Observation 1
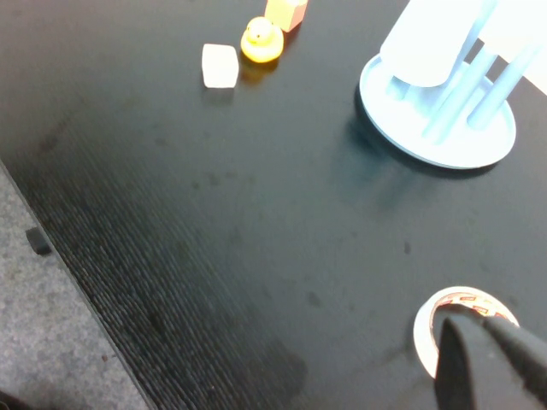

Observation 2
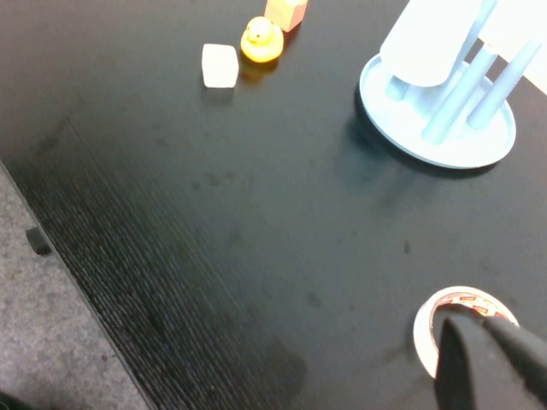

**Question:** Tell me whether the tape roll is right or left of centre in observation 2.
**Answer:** Right

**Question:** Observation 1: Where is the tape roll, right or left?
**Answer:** Right

